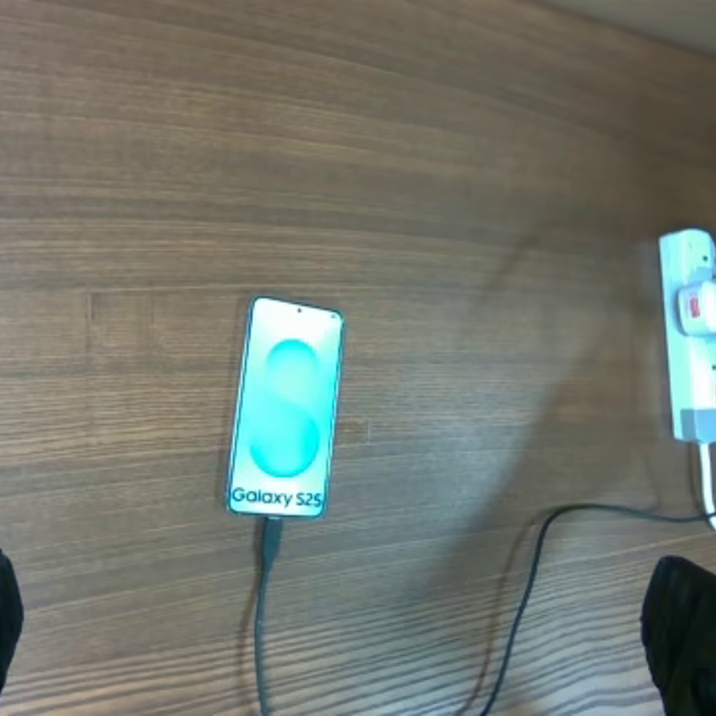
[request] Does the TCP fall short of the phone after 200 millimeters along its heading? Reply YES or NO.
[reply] YES
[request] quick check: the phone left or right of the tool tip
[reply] Left
